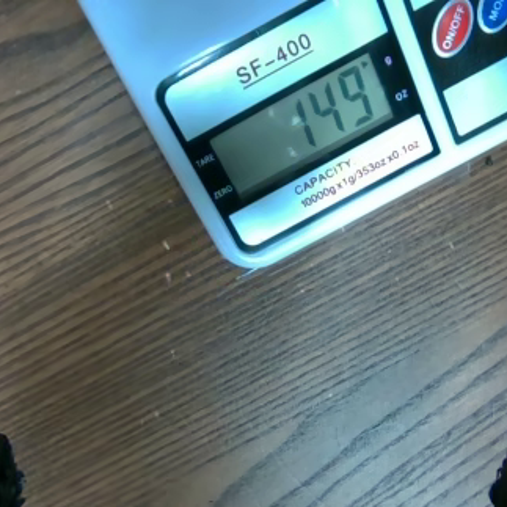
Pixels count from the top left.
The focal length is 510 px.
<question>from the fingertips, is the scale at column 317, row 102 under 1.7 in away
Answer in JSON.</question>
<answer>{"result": false}</answer>
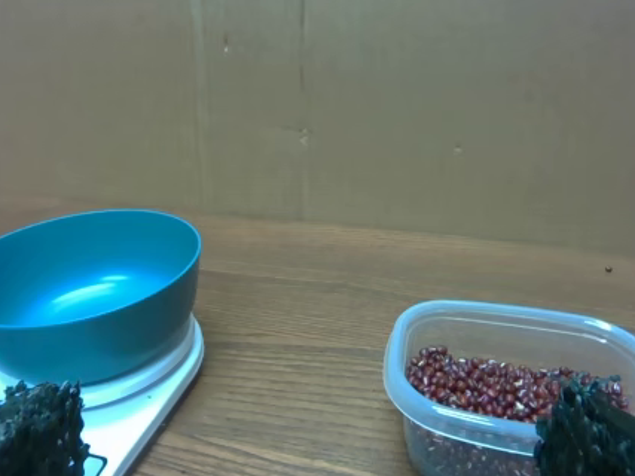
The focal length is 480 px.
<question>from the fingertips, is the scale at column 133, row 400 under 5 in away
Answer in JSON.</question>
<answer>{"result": false}</answer>
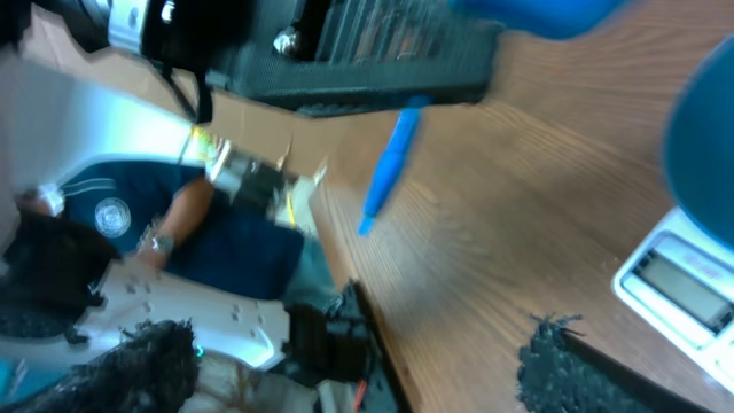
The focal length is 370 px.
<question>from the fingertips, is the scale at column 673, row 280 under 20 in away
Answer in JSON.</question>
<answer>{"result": true}</answer>
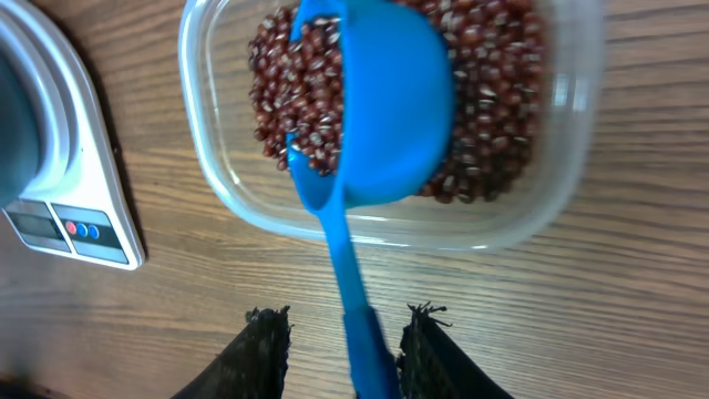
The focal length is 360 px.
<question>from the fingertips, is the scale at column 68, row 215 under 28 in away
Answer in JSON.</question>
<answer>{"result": true}</answer>
